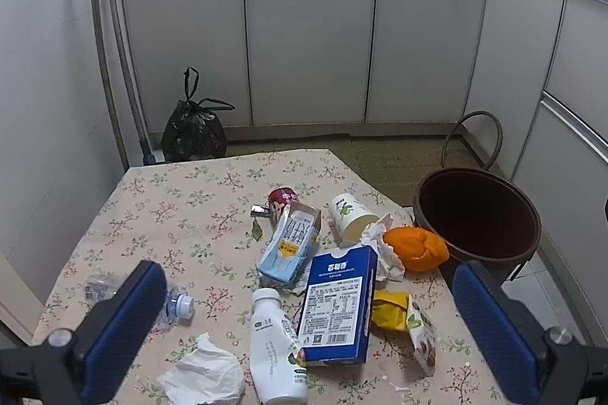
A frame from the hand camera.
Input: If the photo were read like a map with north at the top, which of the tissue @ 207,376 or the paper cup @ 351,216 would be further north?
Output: the paper cup
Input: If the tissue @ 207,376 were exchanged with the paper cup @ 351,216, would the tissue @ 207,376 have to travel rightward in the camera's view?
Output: yes
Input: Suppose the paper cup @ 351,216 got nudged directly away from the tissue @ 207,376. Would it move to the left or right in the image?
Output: right
